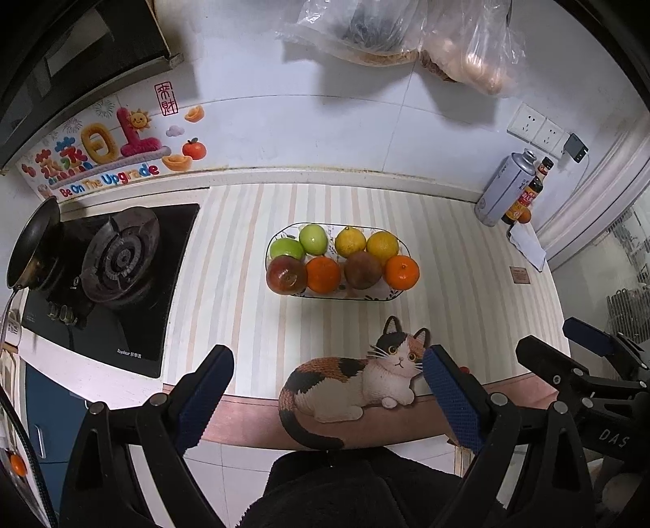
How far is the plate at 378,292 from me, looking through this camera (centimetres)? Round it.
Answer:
Approx. 45 cm
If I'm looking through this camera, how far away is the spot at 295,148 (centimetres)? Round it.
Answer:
Approx. 49 cm
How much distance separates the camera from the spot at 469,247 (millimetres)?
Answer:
Approx. 536 mm
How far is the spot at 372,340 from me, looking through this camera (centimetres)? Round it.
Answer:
Approx. 42 cm
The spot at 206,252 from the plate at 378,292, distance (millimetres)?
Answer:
Approx. 353 mm
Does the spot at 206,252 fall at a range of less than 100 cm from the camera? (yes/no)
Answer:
Yes
